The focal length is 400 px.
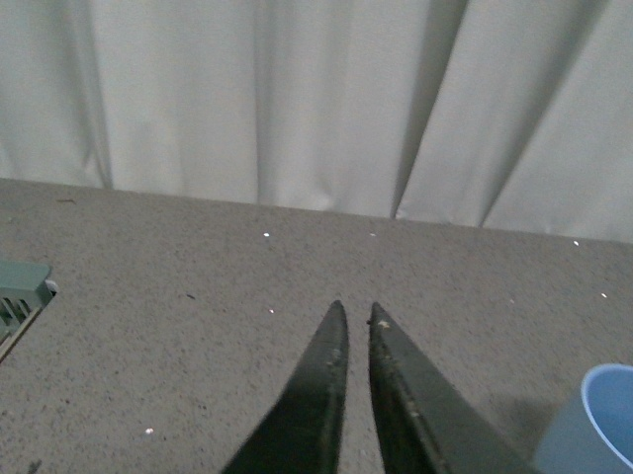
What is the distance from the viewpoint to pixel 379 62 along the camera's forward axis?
17.23 inches

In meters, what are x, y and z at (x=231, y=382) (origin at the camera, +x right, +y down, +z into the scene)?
(-0.072, 0.120, 0.339)

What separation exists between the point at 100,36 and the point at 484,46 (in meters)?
0.42

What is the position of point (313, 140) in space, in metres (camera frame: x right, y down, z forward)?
(-0.004, -0.130, 0.503)

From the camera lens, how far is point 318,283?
0.45 m

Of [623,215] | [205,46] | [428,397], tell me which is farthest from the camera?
[623,215]

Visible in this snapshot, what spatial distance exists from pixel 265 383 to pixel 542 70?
442mm

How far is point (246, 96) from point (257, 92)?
15 millimetres

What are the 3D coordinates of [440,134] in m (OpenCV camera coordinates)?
(0.153, -0.133, 0.483)

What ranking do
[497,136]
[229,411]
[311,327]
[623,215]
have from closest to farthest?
[229,411] → [311,327] → [497,136] → [623,215]

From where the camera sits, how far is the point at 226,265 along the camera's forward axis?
0.46 meters

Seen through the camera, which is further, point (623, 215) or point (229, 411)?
point (623, 215)

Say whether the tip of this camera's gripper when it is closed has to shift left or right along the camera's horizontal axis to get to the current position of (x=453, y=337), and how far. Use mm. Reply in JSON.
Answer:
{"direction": "right", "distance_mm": 129}

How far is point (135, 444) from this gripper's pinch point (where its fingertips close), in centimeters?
27.3

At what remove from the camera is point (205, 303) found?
0.41m

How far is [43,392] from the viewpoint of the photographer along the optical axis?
319 mm

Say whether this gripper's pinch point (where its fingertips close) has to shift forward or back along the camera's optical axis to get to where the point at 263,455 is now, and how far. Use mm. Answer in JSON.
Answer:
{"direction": "back", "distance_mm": 46}

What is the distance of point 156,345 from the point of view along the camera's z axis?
1.190 feet

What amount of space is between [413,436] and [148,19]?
0.49m

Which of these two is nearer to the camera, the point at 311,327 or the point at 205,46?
the point at 311,327

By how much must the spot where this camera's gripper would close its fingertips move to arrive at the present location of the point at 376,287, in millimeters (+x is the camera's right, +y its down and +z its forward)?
(58, 33, 346)

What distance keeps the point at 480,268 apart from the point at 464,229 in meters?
0.08

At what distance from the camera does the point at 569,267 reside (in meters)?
0.51

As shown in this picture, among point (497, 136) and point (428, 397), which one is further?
point (497, 136)

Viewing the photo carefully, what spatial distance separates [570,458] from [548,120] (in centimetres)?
37.4

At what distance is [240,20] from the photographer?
0.42 m

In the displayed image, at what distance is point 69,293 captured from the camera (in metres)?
0.41
